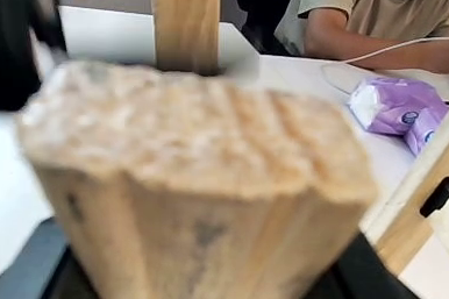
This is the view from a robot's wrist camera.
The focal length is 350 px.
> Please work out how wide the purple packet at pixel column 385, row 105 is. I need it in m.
Approx. 0.11m.
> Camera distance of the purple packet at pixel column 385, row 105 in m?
Approx. 0.56m.
